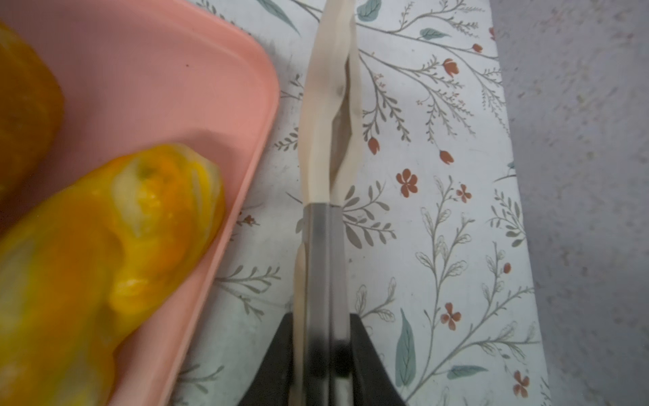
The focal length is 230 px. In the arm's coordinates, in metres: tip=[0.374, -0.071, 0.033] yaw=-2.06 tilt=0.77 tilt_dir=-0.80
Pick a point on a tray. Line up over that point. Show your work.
Tray: pixel (158, 88)
Spot straight below the gripper: (319, 327)
Gap right in the image ≈ -0.078 m
Gap up in the image ≈ 0.101 m
Image right, in the arm's axes = (cos(yaw), sin(yaw)) = (cos(-2.06), sin(-2.06)) = (-0.470, -0.883)
Image up, in the arm's axes = (-sin(yaw), cos(yaw)) = (0.883, -0.470)
Move = gap right · image right + gap up · image up = -0.078 · (-0.470, -0.883) + 0.101 · (0.883, -0.470) = (0.126, 0.021) m
Target = tip + move = (0.374, -0.071) + (0.126, 0.021) = (0.500, -0.050) m
Distance to move = √(0.126² + 0.021²) = 0.128 m
Lined up to begin with (within 0.02 m)? 0.128 ≥ 0.02, so no
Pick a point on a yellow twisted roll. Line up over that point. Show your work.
Yellow twisted roll: pixel (105, 246)
Spot straight below the gripper: (319, 327)
Gap right in the image ≈ -0.073 m
Gap up in the image ≈ 0.029 m
Image right, in the arm's axes = (cos(yaw), sin(yaw)) = (cos(-2.06), sin(-2.06)) = (-0.470, -0.883)
Image up, in the arm's axes = (-sin(yaw), cos(yaw)) = (0.883, -0.470)
Move = gap right · image right + gap up · image up = -0.073 · (-0.470, -0.883) + 0.029 · (0.883, -0.470) = (0.060, 0.051) m
Target = tip + move = (0.374, -0.071) + (0.060, 0.051) = (0.434, -0.020) m
Distance to move = √(0.060² + 0.051²) = 0.079 m
Lined up to begin with (within 0.02 m)? 0.079 ≥ 0.02, so no
